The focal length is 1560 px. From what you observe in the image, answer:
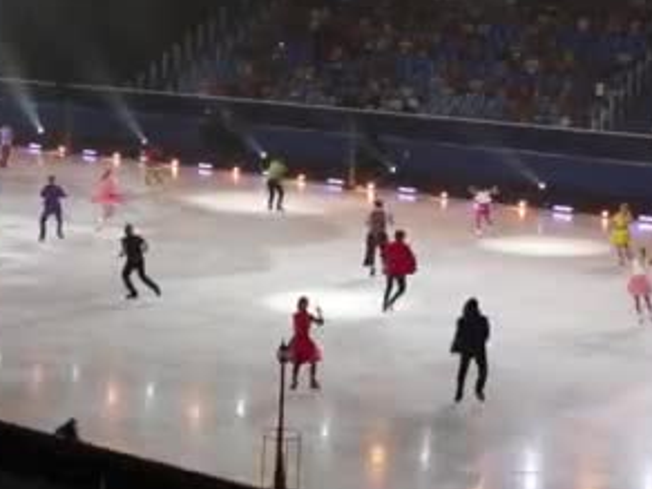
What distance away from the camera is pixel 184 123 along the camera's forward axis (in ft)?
125

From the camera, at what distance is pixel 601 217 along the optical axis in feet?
104

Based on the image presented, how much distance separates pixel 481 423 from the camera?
16289 mm

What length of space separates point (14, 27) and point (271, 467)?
35.3 meters

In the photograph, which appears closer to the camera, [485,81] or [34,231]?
[34,231]

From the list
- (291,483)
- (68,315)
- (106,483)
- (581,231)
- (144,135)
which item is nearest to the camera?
(106,483)

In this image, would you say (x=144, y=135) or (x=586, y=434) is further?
(x=144, y=135)

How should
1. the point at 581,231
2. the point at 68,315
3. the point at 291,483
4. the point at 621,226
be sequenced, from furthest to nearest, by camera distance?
the point at 581,231
the point at 621,226
the point at 68,315
the point at 291,483

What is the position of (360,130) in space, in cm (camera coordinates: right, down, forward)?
(78, -258, 3545)

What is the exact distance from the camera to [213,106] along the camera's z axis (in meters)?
38.4

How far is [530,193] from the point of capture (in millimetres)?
32971

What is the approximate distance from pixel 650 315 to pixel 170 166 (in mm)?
17378

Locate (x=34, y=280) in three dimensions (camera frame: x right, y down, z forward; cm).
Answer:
(-430, 53, 2295)

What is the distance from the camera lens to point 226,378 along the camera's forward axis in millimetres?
17637

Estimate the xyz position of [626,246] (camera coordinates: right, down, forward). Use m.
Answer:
(4.88, 0.03, 25.71)

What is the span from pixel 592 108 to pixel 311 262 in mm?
15315

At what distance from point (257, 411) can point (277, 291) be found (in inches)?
264

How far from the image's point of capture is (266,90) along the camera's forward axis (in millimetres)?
43040

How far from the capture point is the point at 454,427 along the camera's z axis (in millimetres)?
16065

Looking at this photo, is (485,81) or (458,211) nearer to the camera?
(458,211)

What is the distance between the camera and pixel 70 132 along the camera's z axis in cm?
4013

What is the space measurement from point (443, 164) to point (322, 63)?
10.3 metres

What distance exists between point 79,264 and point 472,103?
17966mm
